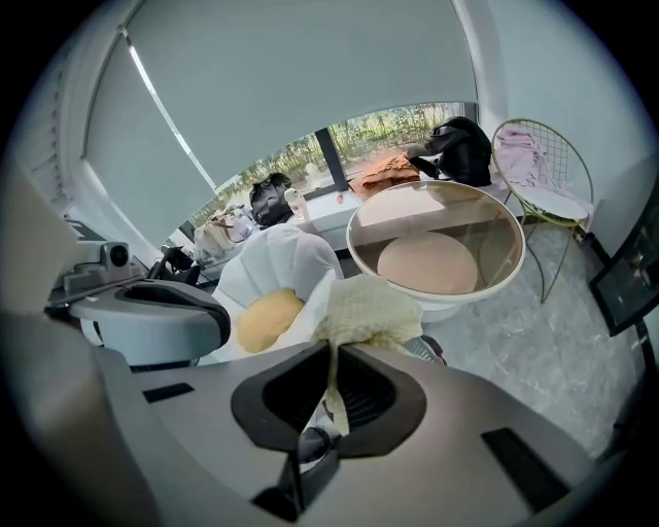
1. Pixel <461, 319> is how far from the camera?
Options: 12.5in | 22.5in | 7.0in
22.5in
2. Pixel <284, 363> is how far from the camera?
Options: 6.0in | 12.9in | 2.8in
2.8in
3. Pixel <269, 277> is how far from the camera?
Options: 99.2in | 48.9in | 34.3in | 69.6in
34.3in
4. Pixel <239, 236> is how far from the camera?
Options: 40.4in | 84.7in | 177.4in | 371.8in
40.4in
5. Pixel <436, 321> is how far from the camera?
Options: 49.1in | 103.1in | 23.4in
23.4in
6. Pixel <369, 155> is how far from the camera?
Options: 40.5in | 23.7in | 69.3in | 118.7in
40.5in
